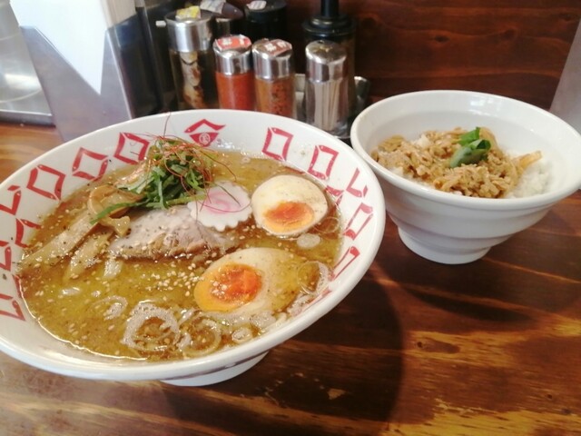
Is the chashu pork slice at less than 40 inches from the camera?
yes

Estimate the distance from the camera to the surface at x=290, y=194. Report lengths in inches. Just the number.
17.2

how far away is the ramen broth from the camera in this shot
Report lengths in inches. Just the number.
15.6

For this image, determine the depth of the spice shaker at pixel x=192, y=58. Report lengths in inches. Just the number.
22.1

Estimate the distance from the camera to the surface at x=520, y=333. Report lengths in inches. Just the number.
15.3

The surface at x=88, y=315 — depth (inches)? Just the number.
14.8

